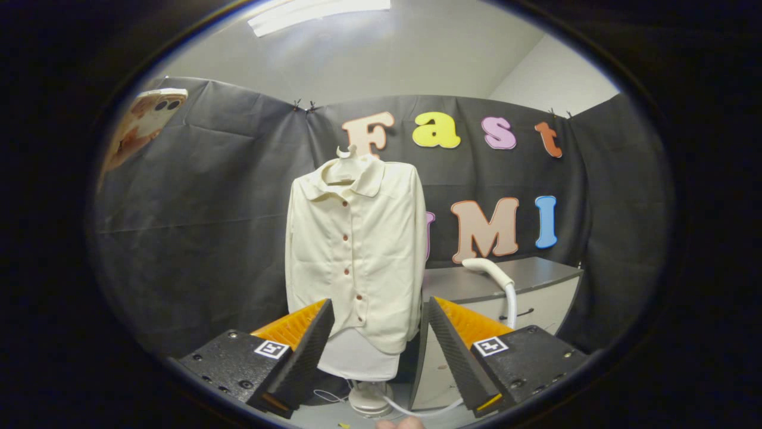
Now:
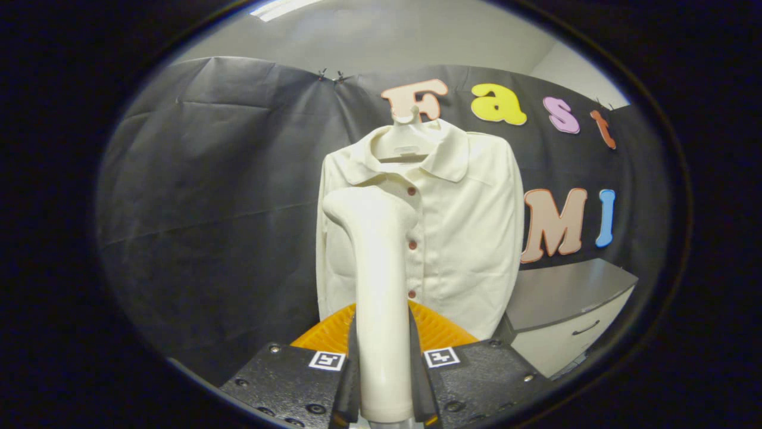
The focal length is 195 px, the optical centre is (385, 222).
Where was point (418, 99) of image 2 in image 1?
[369, 130]
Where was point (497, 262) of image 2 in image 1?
[400, 248]
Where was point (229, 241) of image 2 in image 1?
[222, 239]
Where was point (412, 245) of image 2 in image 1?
[345, 238]
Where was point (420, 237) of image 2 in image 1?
[349, 232]
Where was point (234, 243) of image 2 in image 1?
[226, 241]
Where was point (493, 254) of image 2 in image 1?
[397, 243]
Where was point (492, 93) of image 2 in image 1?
[432, 121]
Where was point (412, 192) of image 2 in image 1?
[345, 204]
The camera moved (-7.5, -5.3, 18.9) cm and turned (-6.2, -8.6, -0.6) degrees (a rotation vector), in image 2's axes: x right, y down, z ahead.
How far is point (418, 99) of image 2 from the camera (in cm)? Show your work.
In image 1: (369, 130)
Lens distortion: too large to triangulate
Depth ≈ 60.8 cm
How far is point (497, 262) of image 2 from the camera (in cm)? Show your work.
In image 1: (400, 248)
Lens distortion: too large to triangulate
Depth ≈ 27.7 cm
